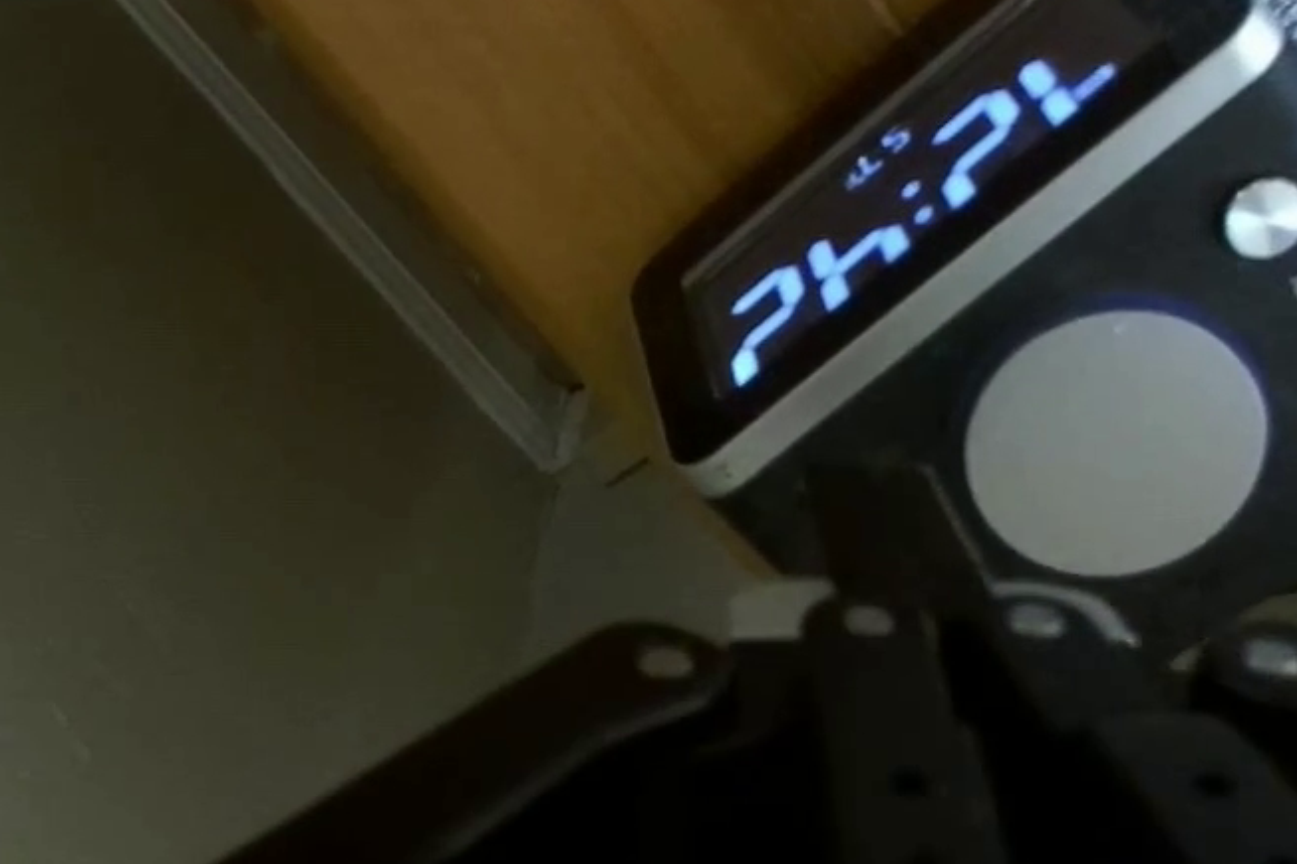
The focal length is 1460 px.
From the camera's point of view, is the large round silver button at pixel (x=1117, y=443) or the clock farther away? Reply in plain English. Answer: The clock, by depth.
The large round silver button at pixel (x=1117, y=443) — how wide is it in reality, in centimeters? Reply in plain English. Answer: Something like 3.9 cm.
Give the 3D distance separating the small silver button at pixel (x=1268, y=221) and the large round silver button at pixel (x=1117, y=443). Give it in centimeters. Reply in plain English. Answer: About 3.4 cm, straight-line.
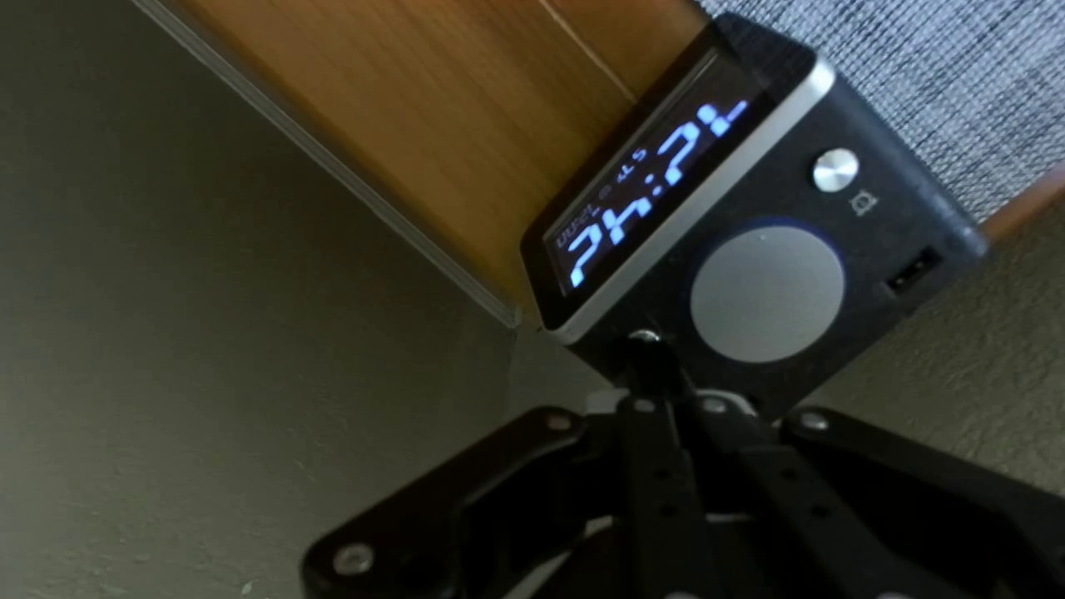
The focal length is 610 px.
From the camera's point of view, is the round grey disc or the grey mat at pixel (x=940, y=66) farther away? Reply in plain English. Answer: The grey mat, by depth.
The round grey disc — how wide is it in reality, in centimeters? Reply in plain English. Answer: Something like 4.0 cm.
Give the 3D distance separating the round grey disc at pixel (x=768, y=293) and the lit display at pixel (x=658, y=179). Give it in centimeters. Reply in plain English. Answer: About 4.4 cm, straight-line.
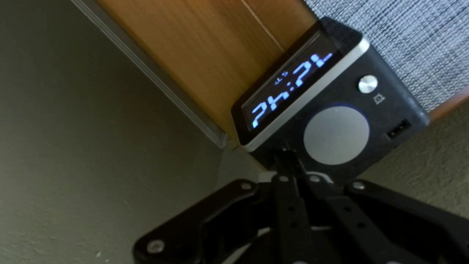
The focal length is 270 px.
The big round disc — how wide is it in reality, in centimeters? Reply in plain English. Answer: Something like 3.9 cm.
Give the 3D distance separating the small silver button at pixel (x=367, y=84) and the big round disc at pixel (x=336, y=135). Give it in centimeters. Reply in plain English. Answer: About 3.4 cm, straight-line.
